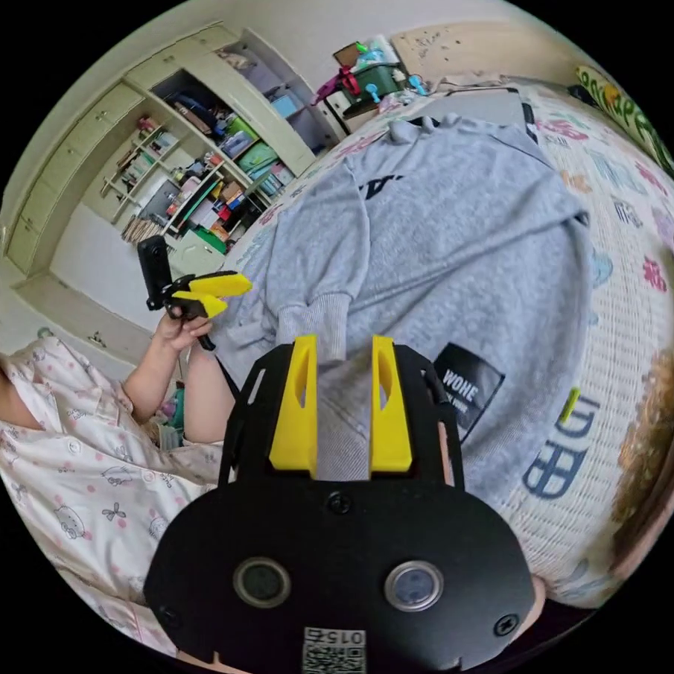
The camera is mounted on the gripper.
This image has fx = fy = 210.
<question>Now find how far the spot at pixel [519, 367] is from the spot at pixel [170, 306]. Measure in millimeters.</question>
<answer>roughly 398 mm</answer>
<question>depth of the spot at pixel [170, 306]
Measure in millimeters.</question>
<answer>roughly 240 mm</answer>
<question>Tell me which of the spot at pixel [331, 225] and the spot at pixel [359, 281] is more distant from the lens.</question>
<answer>the spot at pixel [331, 225]</answer>
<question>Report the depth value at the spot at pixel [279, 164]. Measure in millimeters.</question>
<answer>roughly 2012 mm</answer>
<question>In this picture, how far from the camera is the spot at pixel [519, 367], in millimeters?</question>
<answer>roughly 127 mm</answer>
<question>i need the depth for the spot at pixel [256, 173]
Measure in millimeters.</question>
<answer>roughly 1920 mm</answer>
